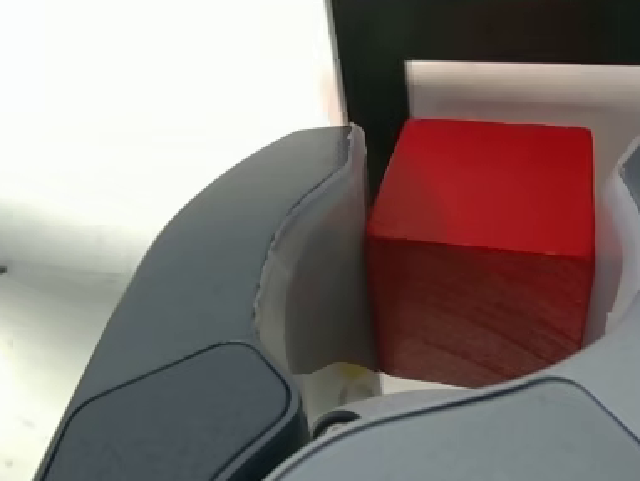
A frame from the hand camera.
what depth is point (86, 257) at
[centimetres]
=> ~24.7 centimetres
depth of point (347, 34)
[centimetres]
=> ~15.1 centimetres
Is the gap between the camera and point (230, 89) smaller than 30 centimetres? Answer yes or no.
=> Yes
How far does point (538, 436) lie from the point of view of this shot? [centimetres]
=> ~5.9 centimetres
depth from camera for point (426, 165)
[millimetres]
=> ~137 millimetres
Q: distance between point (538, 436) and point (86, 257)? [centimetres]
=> ~21.6 centimetres
